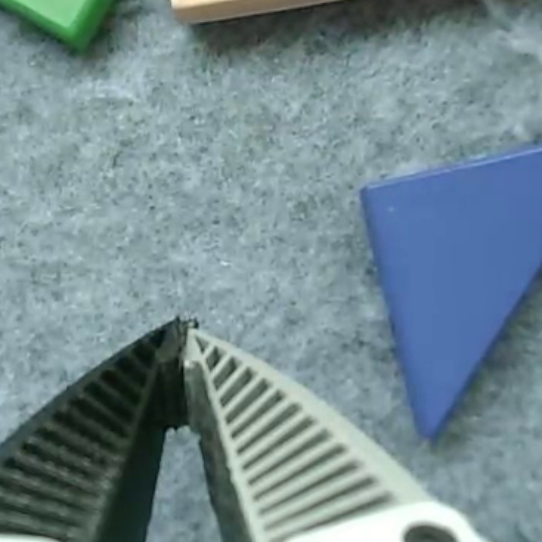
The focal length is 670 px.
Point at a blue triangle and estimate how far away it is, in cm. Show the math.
Position in the image: (464, 234)
Opposite edges: (368, 187), (527, 286)
Span in the image = √((527 − 368)² + (286 − 187)²) = 187 px
Actual span ≈ 3.2 cm
Distance = focal length × actual span ÷ span in the image = 670 × 3.2 ÷ 187 = 11.5 cm
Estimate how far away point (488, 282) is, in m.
0.12
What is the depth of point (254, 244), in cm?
13.4
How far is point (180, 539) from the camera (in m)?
0.13
